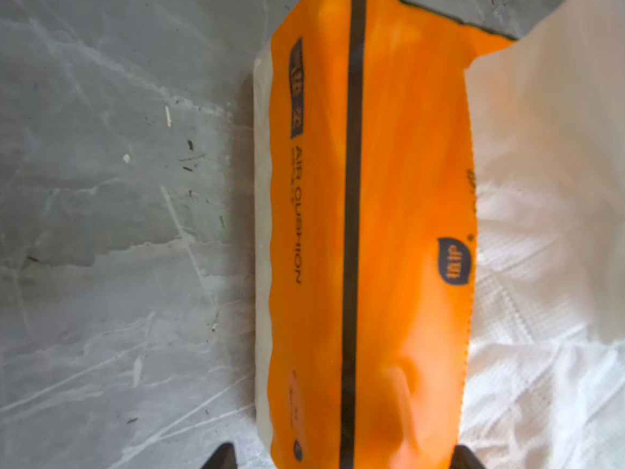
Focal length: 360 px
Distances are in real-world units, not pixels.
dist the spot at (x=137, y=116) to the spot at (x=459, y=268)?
13.4 cm.
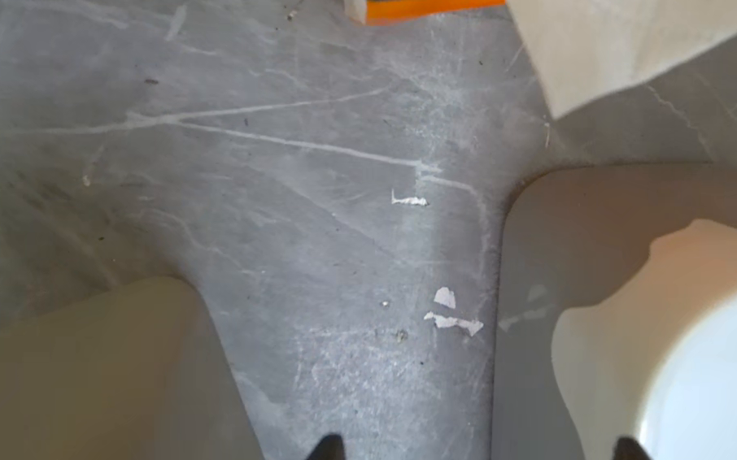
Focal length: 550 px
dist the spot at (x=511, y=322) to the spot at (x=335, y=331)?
6.4 cm.
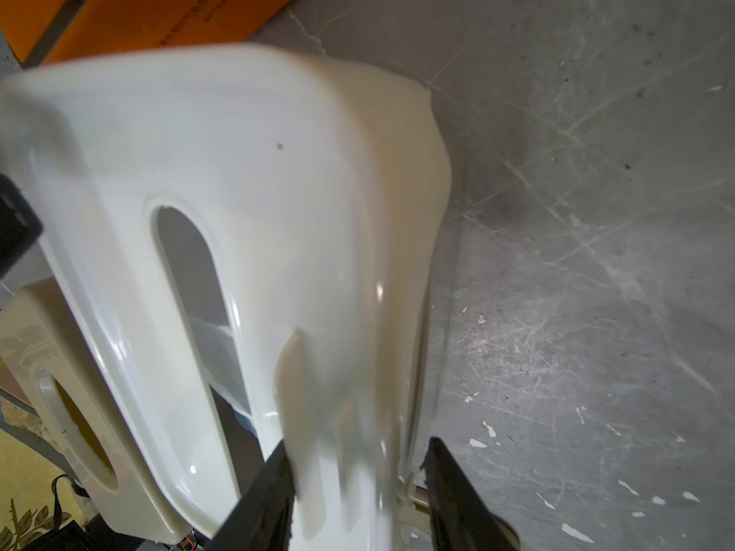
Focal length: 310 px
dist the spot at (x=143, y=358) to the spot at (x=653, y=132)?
20.7 cm.
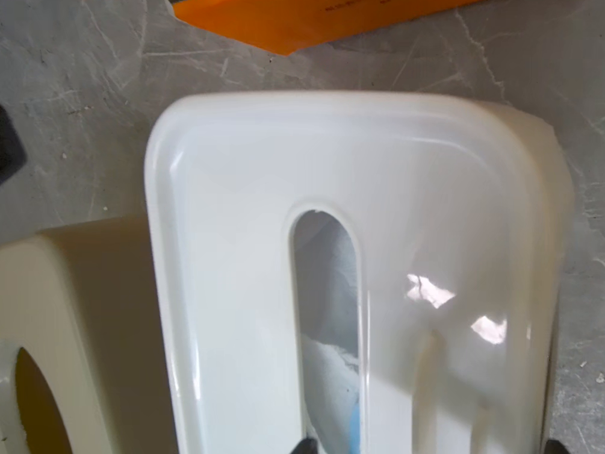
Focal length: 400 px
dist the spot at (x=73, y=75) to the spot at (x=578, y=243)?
34.8 cm.
